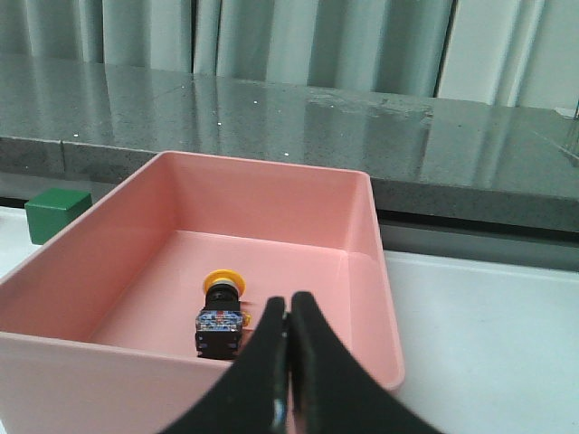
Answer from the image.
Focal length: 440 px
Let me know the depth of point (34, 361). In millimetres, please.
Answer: I'd estimate 237 millimetres.
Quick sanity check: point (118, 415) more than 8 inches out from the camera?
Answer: yes
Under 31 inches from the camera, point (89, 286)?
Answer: yes
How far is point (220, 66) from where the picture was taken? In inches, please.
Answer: It's 43.1 inches away.
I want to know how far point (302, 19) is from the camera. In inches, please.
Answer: 41.4 inches from the camera.
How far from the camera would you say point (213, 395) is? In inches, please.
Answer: Close to 2.8 inches.
